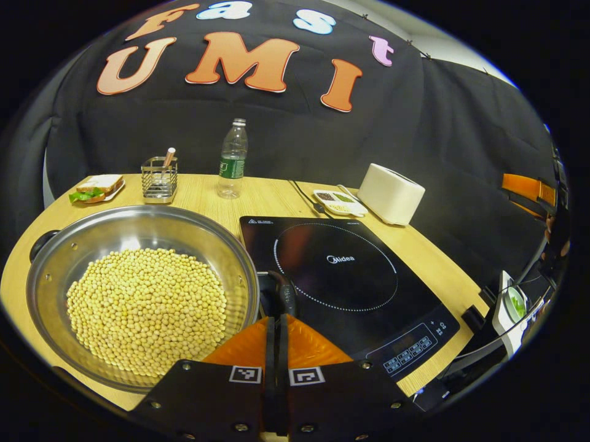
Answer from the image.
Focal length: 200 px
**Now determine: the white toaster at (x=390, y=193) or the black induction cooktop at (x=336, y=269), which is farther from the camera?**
Between the white toaster at (x=390, y=193) and the black induction cooktop at (x=336, y=269), the one lying at greater depth is the white toaster.

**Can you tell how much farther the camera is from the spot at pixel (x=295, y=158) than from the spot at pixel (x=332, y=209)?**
Relative to the camera, the spot at pixel (x=295, y=158) is deeper than the spot at pixel (x=332, y=209) by 22.3cm.

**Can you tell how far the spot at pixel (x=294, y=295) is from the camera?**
Seen from the camera, the spot at pixel (x=294, y=295) lies at a depth of 17.1cm.

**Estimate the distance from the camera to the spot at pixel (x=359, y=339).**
The depth of the spot at pixel (x=359, y=339) is 16.0cm.

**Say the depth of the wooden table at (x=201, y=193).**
Judging by eye, the wooden table at (x=201, y=193) is 48.1cm from the camera.

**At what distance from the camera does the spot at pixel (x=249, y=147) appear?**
The spot at pixel (x=249, y=147) sits 66.8cm from the camera.

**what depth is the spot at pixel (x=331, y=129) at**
The spot at pixel (x=331, y=129) sits 74.2cm from the camera.

